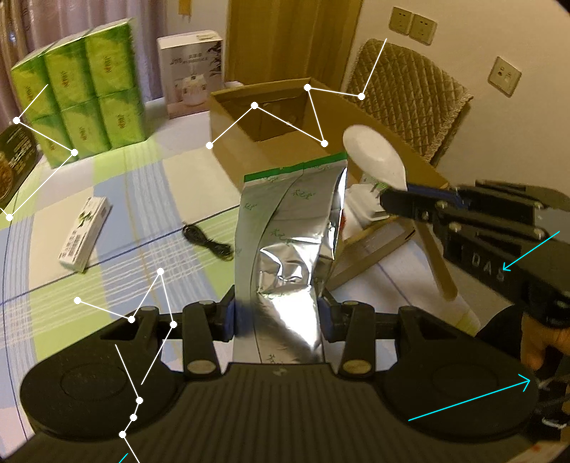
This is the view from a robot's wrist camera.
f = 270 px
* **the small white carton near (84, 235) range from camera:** 31.4 cm.
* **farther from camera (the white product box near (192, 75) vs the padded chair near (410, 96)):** The padded chair.
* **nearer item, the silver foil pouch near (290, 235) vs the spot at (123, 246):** The silver foil pouch near (290, 235).
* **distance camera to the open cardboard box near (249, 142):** 31.3 cm.
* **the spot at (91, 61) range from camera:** 30.4 cm.
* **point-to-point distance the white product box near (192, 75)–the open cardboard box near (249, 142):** 32.6 cm.
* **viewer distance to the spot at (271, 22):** 60.3 cm.
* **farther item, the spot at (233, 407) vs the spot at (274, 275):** The spot at (274, 275).
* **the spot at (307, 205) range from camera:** 13.2 cm.
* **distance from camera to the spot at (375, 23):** 68.3 cm.
